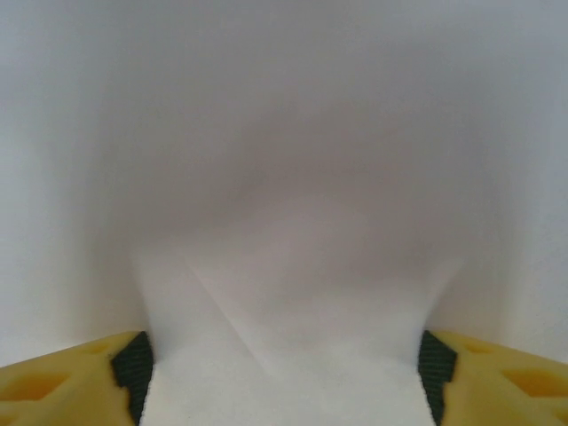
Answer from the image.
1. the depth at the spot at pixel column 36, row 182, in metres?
0.083 metres.
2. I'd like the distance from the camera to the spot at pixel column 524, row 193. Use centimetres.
7.9 centimetres.
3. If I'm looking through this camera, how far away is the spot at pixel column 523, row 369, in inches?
2.8 inches.
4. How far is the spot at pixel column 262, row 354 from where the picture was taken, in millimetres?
92 millimetres.
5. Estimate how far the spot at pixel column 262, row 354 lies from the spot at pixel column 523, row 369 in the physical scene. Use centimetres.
5.9 centimetres.
